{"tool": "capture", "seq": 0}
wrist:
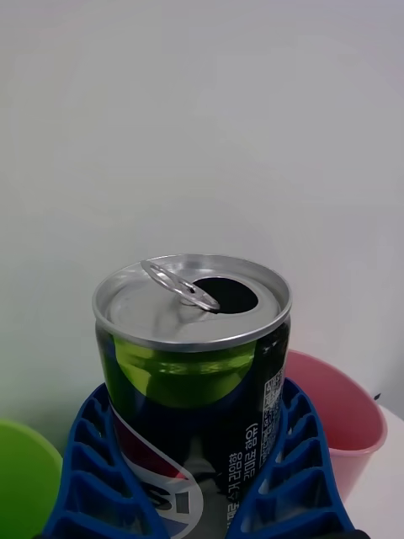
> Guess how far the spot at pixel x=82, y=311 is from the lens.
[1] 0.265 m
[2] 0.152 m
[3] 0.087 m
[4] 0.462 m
[1]
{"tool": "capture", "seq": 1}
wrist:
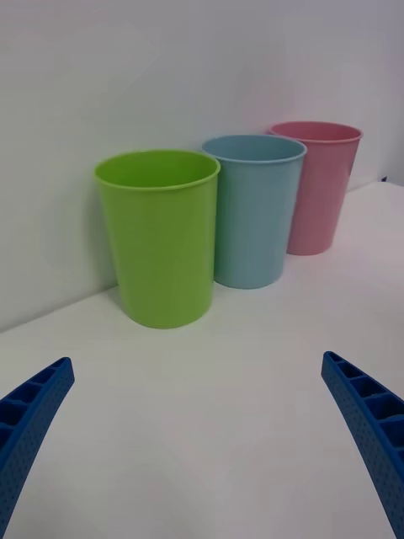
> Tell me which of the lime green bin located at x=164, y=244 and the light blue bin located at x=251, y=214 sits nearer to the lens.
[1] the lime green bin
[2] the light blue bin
[1]
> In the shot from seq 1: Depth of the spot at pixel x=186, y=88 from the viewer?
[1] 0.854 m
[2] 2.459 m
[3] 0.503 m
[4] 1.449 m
[3]
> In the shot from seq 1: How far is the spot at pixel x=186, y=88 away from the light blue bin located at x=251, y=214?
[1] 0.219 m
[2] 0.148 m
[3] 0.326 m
[1]
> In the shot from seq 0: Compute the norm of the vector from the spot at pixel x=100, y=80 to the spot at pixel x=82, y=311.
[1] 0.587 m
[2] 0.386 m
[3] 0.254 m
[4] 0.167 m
[4]
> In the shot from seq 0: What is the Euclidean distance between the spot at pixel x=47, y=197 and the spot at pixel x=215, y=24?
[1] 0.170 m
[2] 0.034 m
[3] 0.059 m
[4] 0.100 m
[1]
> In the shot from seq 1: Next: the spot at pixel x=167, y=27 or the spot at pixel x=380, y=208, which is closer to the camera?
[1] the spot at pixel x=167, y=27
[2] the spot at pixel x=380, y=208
[1]
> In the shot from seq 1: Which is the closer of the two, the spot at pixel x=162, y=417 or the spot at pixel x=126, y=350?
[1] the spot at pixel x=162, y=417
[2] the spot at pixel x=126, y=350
[1]
